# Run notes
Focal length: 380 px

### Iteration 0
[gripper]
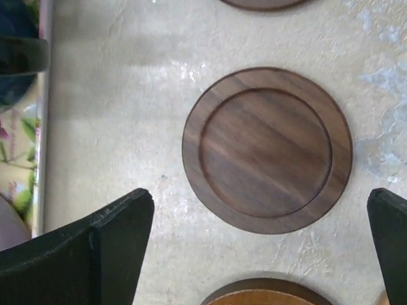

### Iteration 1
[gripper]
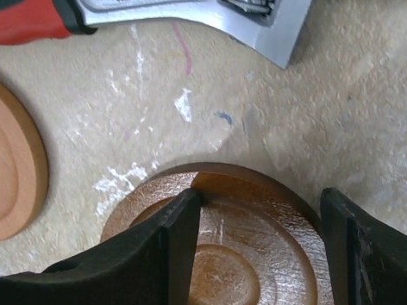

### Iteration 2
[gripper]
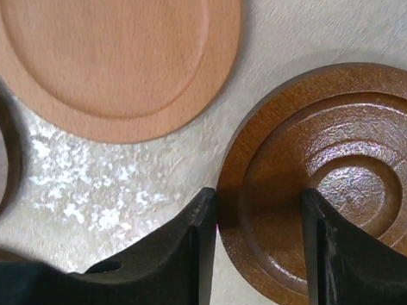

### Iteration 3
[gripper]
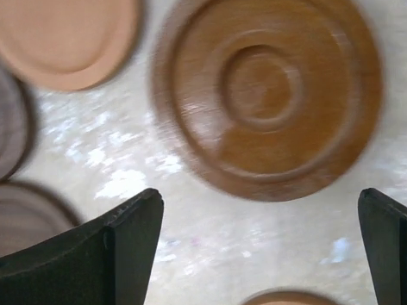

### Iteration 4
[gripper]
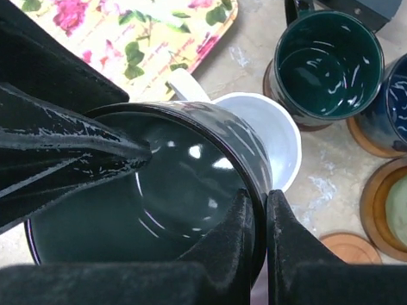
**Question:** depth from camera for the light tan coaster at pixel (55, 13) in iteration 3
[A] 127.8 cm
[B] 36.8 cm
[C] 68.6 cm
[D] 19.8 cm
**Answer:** [D]

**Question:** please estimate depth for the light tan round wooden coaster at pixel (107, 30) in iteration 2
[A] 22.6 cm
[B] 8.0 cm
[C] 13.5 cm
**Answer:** [C]

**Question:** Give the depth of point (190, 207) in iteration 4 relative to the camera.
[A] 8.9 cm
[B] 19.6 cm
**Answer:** [B]

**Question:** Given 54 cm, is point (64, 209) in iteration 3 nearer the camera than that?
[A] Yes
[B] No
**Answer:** [A]

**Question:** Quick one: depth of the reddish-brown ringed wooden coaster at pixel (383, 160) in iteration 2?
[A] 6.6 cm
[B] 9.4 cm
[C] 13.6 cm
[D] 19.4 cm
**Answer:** [C]

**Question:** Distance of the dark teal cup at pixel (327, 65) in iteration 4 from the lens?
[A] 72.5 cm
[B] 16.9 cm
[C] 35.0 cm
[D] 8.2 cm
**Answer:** [C]

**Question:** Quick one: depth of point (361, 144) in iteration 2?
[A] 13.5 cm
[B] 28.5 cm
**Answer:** [A]

